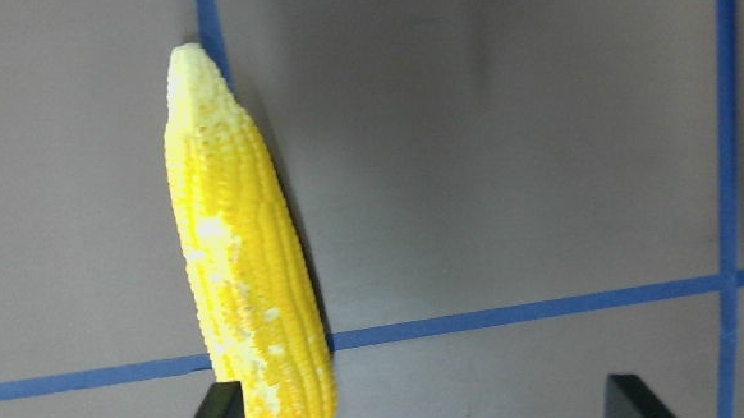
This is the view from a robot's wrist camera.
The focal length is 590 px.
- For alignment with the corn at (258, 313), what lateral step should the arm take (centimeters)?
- The sideways correction needed to align the end effector with the corn at (258, 313) is 6.2 cm to the left.
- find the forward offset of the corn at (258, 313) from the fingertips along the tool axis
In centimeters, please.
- Only counting the approach direction, the corn at (258, 313) is forward of the fingertip plane by 8.8 cm.
